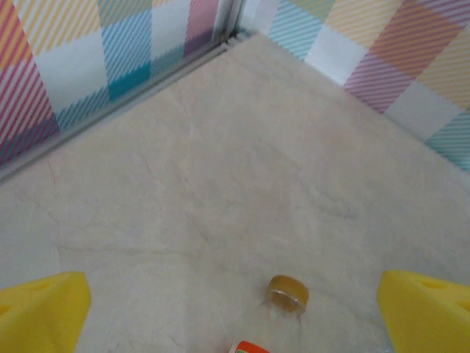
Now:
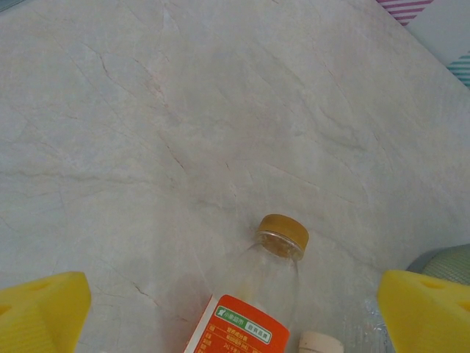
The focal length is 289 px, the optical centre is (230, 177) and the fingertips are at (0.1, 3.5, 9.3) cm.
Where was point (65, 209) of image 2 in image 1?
[120, 276]
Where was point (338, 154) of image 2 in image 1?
[333, 223]
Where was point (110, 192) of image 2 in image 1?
[152, 262]
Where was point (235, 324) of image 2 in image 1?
out of view
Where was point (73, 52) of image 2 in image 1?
[126, 159]
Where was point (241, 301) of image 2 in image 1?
[256, 345]
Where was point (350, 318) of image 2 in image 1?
out of view
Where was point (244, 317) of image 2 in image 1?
out of view
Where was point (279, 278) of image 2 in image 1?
[286, 329]
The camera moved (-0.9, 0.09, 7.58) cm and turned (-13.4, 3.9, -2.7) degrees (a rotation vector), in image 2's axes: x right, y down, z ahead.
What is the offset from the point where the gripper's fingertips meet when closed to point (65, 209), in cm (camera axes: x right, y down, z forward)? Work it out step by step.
In image 1: (120, 276)
Lens distortion: small
Corrected for the turn = (120, 276) rotated by (13.4, -3.9, 2.7) degrees = (100, 201)
Parallax in x = 100 - 65 = 35 px
Pixels from centre = 100 - 230 = -130 px
Depth = (focal length * move right - pixels from centre * move ahead) / parallax = (289 * (-0.9) - (-130) * 7.58) / 35 = (-260.1 - (-985.4)) / 35 = 725.3 / 35 = 20.7 cm
Right of the camera = (x - centre x) * depth / focal length = (65 - 230) * 20.7 / 289 = -11.8 cm
Down from the camera = (y - centre y) * depth / focal length = (209 - 177) * 20.7 / 289 = 2.3 cm
Offset = (right, down, depth) - fingertips = (-11.8, 2.3, 20.7) - (0.1, 3.5, 9.3) = (-11.9, -1.2, 11.4) cm
If I closed now, would that point be between the fingertips? no
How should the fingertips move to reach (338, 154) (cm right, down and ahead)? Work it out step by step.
In image 1: (333, 223)
Lens distortion: small
Corrected for the turn = (333, 223) rotated by (13.4, -3.9, 2.7) degrees = (310, 159)
Parallax in x = 310 - 338 = -28 px
Pixels from centre = 310 - 230 = 80 px
Depth = (focal length * move right - pixels from centre * move ahead) / parallax = (289 * (-0.9) - 80 * 7.58) / (-28) = (-260.1 - 606.4) / (-28) = -866.5 / (-28) = 30.9 cm
Right of the camera = (x - centre x) * depth / focal length = (338 - 230) * 30.9 / 289 = 11.5 cm
Down from the camera = (y - centre y) * depth / focal length = (154 - 177) * 30.9 / 289 = -2.5 cm
Offset = (right, down, depth) - fingertips = (11.5, -2.5, 30.9) - (0.1, 3.5, 9.3) = (11.4, -6.0, 21.6) cm
If I closed now, would that point be between the fingertips? no
